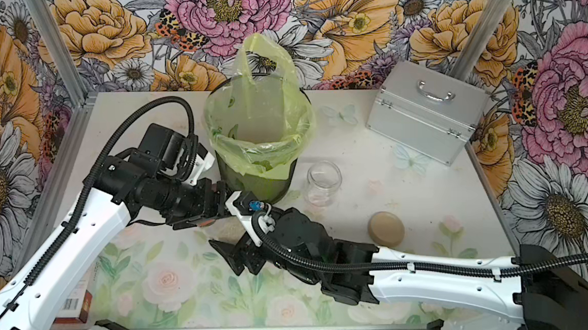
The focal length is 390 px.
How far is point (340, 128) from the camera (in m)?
1.160
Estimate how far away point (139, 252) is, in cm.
90.6
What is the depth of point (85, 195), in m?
0.484
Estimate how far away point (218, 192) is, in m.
0.648
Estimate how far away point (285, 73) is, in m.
0.880
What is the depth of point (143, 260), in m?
0.896
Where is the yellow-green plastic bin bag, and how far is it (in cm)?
(260, 119), 98.7 cm
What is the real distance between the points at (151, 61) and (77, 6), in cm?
25.0
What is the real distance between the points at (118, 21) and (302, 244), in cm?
82.6
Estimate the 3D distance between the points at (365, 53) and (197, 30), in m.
0.507
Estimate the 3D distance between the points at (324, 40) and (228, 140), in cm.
52.1
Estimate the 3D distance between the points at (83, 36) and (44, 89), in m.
0.185
